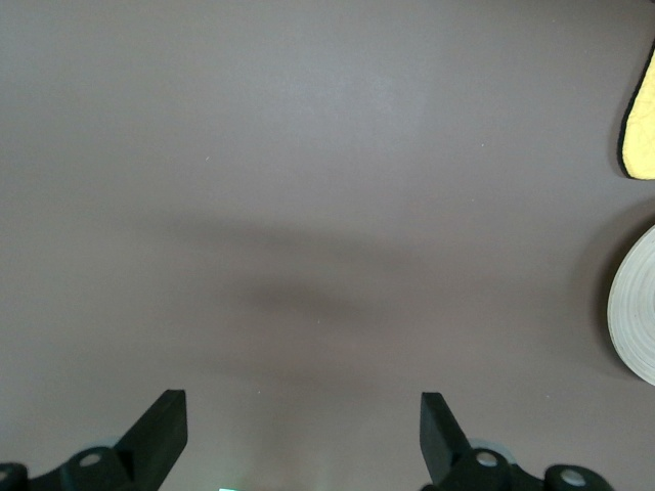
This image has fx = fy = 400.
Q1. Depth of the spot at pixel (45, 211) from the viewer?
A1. about 54.0 centimetres

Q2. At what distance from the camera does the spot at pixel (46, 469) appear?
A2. about 63.5 centimetres

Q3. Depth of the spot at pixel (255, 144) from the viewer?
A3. about 52.5 centimetres

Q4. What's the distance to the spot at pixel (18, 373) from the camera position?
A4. about 59.5 centimetres

